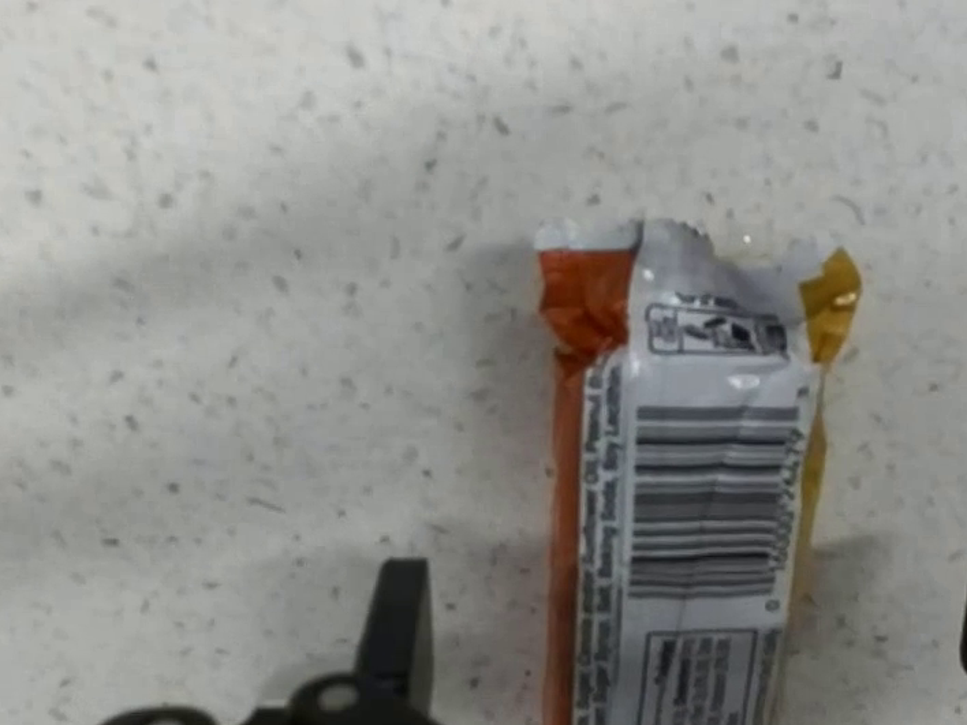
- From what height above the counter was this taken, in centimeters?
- 16.2 cm.
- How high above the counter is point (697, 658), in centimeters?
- 2.6 cm.
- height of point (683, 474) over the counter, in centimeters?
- 2.6 cm.
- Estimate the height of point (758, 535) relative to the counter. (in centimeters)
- 2.5 cm.
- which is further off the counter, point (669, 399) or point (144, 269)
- Point (669, 399).
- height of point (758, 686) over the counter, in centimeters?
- 2.5 cm.
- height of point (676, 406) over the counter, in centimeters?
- 2.5 cm.
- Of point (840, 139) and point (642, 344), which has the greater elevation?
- Point (642, 344).
